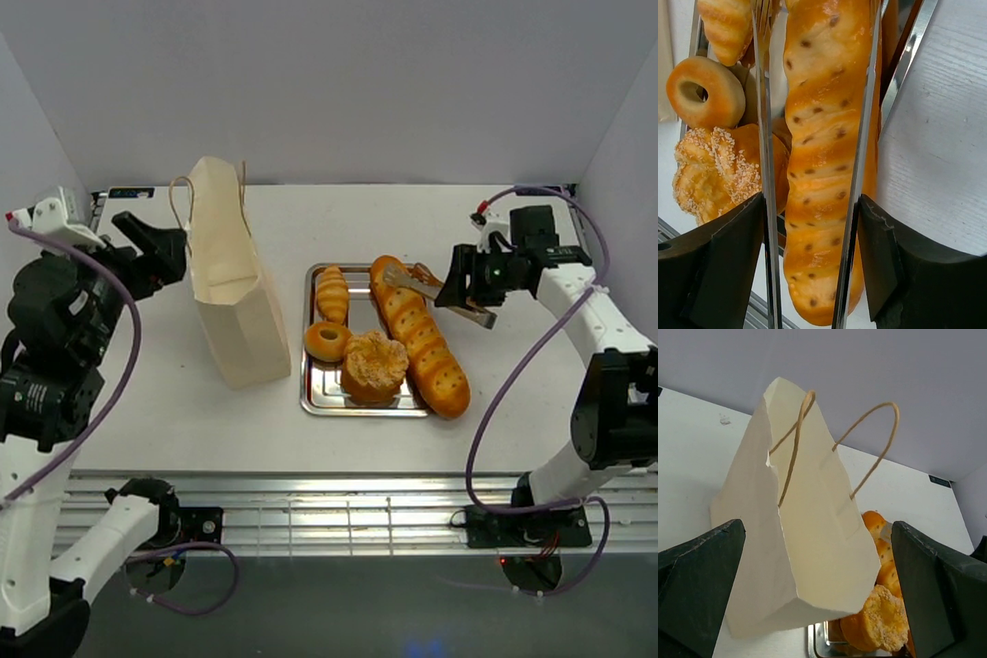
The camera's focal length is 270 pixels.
Camera distance of the bag located at 811,535?
=> 388 mm
Seen from the camera, which is farther off, the spot at 838,504 or the spot at 719,400?
=> the spot at 719,400
I need to know which is nearer the camera, the spot at 826,615 or the spot at 932,383.
=> the spot at 826,615
